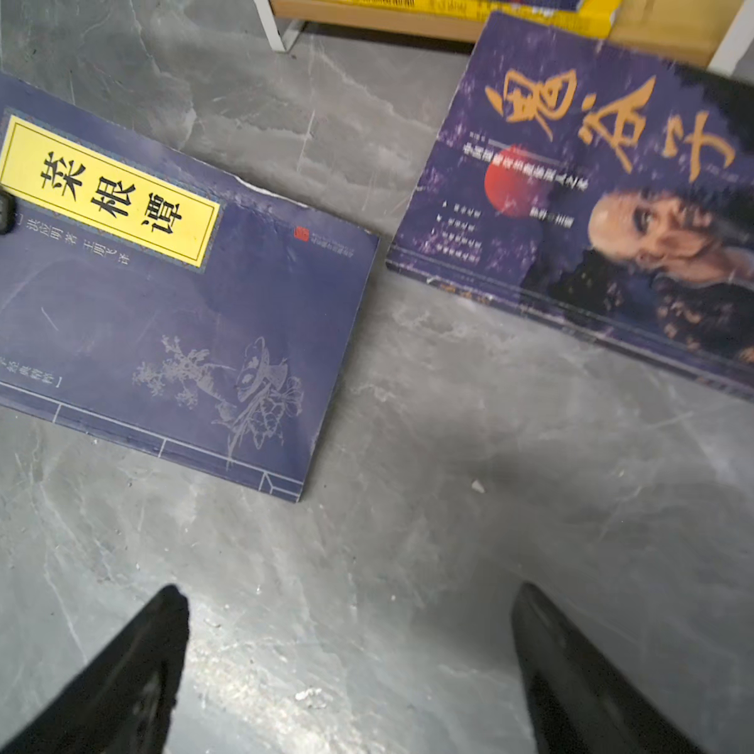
On a centred gripper, which side is a bumper pad against the navy book located at (139, 312) least needed, right or left?
Answer:
Right.
Which side of the purple portrait book located at (660, 215) is the midpoint between the purple portrait book located at (660, 215) and the navy book located at (139, 312), right or left?
Answer:
Left.
